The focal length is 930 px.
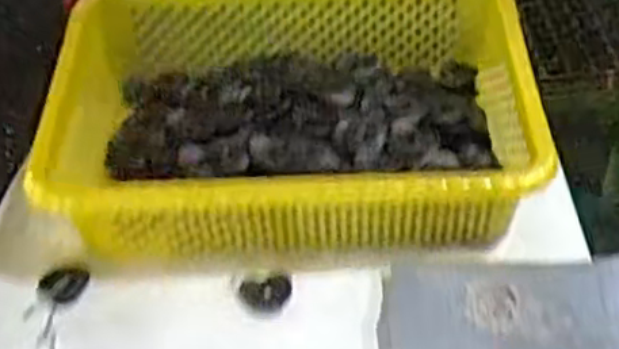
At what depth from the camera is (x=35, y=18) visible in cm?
86.4

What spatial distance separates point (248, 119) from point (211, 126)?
0.030 m

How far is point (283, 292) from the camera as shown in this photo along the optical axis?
651 mm

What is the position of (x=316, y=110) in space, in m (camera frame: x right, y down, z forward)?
(0.006, -0.051, 0.738)

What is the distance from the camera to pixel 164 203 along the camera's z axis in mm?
618

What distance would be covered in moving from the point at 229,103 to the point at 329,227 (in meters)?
0.170

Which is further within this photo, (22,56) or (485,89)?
(22,56)

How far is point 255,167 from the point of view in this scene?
0.732m

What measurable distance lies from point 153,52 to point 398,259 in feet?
0.878

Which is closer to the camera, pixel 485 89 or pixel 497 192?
pixel 497 192

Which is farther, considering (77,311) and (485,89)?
(485,89)

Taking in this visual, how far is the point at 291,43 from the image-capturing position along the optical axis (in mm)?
792

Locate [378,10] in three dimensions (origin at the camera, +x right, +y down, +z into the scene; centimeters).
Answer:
(5.8, -13.8, 78.9)

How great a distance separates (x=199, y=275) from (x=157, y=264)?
3.1 cm

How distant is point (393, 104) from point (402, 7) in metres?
0.090

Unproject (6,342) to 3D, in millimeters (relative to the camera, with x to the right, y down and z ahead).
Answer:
(-202, 112, 623)

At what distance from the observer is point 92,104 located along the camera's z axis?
74.5 cm

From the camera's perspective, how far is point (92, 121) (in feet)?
2.442

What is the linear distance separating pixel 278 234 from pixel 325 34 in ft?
0.731

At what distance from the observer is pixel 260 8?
2.550 feet

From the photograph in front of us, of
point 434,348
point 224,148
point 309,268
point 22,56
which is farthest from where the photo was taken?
point 22,56

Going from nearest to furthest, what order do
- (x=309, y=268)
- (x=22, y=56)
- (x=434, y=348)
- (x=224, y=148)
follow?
1. (x=434, y=348)
2. (x=309, y=268)
3. (x=224, y=148)
4. (x=22, y=56)

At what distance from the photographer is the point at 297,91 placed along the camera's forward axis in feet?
2.454
